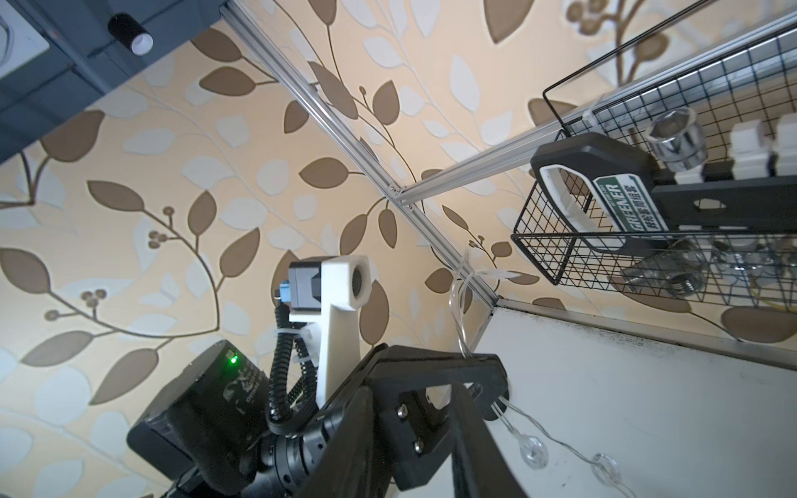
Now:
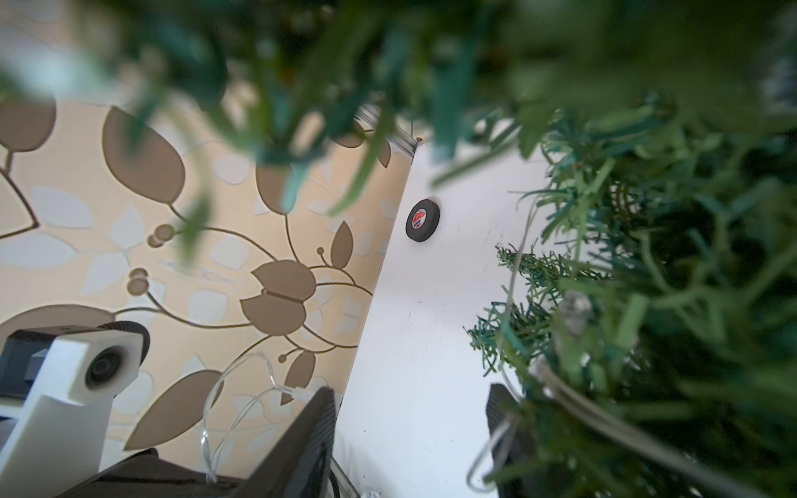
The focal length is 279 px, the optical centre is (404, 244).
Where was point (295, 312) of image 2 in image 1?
hidden
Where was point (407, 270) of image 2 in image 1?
hidden
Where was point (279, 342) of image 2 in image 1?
hidden
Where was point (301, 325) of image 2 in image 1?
hidden
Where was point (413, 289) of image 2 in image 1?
hidden
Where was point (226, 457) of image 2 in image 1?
out of view
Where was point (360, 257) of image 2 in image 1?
hidden
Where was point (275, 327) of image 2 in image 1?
hidden
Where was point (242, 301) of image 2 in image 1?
hidden
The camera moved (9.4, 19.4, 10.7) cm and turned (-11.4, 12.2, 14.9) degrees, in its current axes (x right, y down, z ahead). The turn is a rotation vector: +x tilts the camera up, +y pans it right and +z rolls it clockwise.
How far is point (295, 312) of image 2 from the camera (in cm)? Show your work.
In image 1: hidden, so can't triangulate
Estimated depth: about 64.3 cm
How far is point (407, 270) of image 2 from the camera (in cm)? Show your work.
In image 1: hidden, so can't triangulate
Estimated depth: about 59.2 cm
